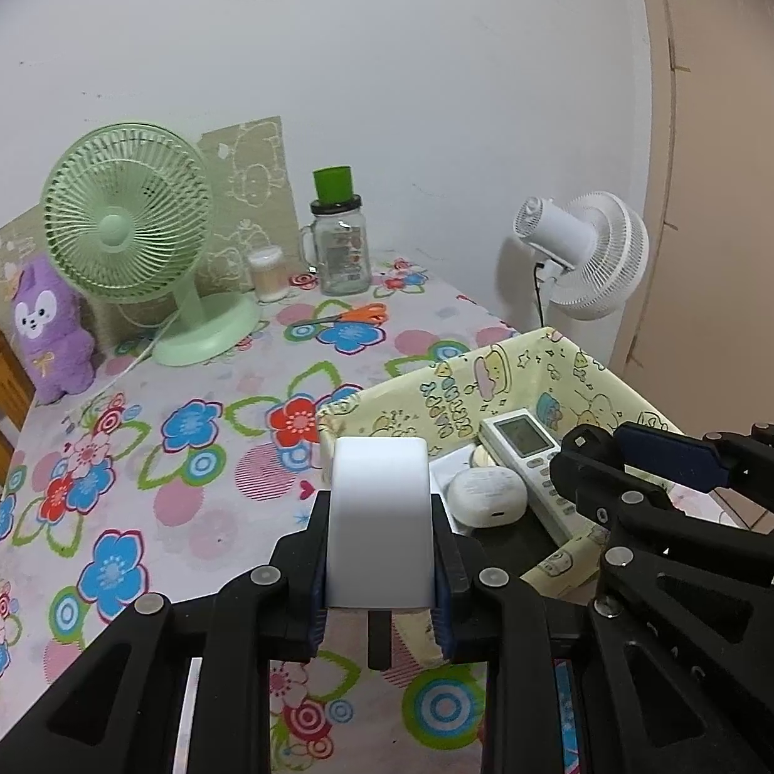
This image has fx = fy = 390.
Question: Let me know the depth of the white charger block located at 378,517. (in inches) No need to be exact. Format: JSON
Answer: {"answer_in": 4}

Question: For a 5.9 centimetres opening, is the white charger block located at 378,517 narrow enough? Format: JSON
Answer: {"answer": true}

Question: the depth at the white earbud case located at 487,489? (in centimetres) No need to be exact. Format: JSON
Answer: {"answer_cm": 24}

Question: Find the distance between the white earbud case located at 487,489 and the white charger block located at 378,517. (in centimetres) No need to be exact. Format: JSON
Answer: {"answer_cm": 17}

